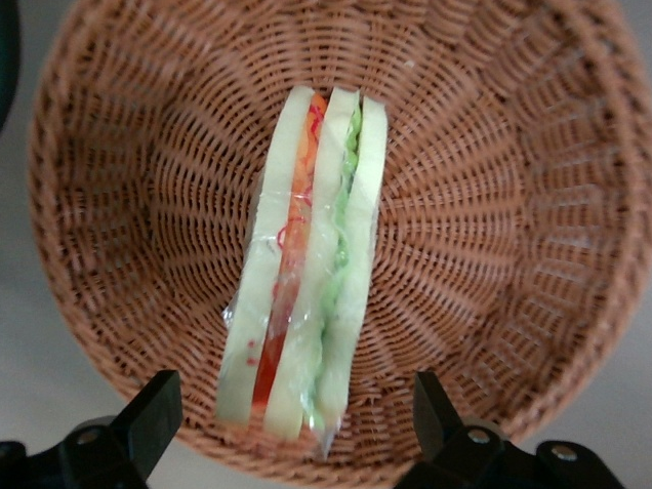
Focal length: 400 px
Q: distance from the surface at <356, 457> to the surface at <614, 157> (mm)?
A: 203mm
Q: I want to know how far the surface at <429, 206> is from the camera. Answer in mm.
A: 218mm
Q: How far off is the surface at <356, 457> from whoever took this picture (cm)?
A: 22.9cm
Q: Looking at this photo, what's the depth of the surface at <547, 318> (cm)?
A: 20.5cm
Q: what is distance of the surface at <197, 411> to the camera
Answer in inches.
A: 9.3in
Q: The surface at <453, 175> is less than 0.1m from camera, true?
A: No
